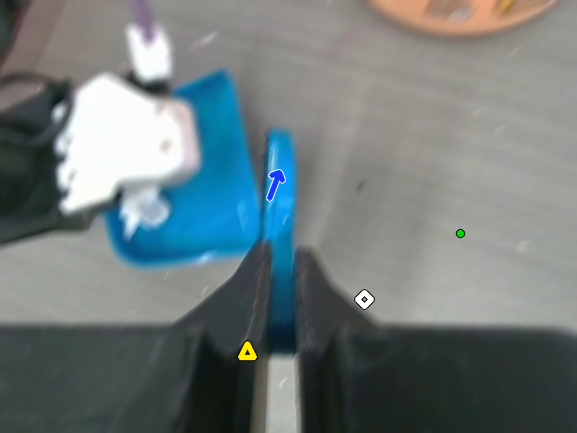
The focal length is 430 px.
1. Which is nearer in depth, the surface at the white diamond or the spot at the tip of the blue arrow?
Between the surface at the white diamond and the spot at the tip of the blue arrow, the one more in the foreground is the spot at the tip of the blue arrow.
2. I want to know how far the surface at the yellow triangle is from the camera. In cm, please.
The surface at the yellow triangle is at a depth of 7.2 cm.
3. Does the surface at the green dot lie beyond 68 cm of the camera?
nope
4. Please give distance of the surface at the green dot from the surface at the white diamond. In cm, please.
The surface at the green dot and the surface at the white diamond are 8.8 cm apart.
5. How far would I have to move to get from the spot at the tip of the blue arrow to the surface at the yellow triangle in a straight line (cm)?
The spot at the tip of the blue arrow and the surface at the yellow triangle sit about 8.2 cm from each other.
